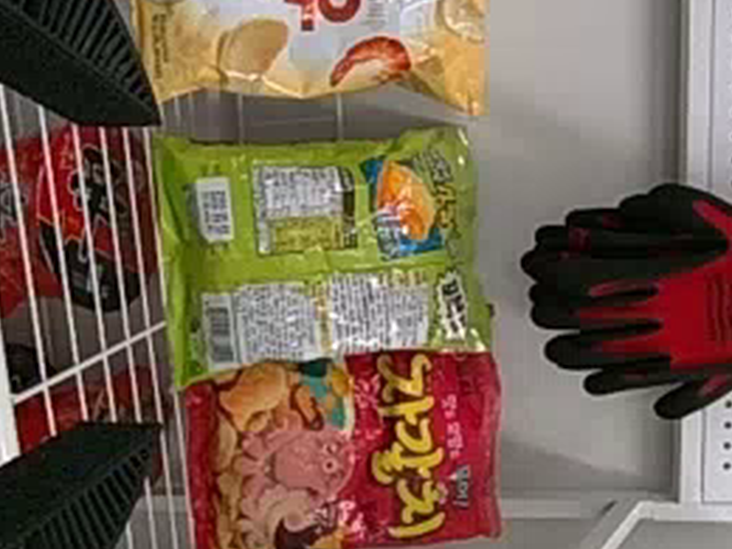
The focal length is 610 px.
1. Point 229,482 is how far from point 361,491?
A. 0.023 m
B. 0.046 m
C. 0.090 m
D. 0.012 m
C
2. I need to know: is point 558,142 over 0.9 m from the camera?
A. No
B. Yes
A
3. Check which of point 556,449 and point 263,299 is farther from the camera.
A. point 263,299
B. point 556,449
B
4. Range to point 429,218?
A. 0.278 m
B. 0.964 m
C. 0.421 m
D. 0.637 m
C
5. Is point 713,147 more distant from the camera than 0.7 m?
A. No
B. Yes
A
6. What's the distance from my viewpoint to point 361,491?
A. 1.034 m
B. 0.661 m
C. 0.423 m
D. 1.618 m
C
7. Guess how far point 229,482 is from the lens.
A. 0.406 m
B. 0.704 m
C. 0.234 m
A
